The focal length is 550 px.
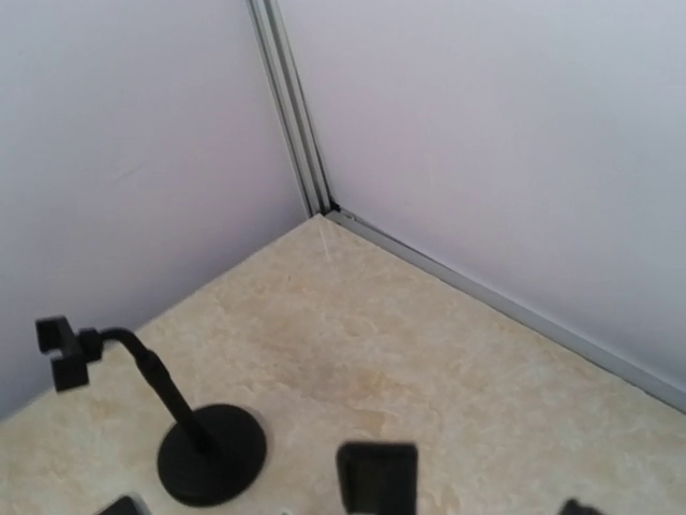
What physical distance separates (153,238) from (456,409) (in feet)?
1.487

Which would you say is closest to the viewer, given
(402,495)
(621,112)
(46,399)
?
(402,495)

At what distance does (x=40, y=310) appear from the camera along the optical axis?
2.127 ft

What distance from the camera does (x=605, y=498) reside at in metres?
0.403

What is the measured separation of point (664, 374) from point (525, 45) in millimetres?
340

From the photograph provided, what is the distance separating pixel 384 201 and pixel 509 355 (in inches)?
11.25

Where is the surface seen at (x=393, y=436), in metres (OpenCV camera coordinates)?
(0.053, 0.168, 0.499)

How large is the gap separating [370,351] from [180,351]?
236 mm

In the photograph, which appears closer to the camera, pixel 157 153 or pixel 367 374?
pixel 367 374

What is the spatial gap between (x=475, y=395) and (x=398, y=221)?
0.957 ft

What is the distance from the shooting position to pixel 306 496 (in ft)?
1.534

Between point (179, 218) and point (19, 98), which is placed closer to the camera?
point (19, 98)

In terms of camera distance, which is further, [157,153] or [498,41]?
[157,153]

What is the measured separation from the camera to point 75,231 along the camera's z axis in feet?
2.112

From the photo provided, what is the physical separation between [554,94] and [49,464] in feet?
2.081

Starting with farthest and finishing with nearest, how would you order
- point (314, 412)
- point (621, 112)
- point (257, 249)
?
point (257, 249) > point (314, 412) > point (621, 112)

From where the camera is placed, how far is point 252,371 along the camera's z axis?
1.971ft

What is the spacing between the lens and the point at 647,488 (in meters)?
0.398

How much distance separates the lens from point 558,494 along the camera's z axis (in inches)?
16.38

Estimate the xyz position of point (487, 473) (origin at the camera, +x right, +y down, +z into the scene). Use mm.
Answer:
(130, 187, 447)

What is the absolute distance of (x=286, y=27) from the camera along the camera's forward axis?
68.6 centimetres

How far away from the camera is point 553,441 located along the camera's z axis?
45.5 cm

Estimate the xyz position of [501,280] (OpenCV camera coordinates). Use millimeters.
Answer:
(191, 27, 624)
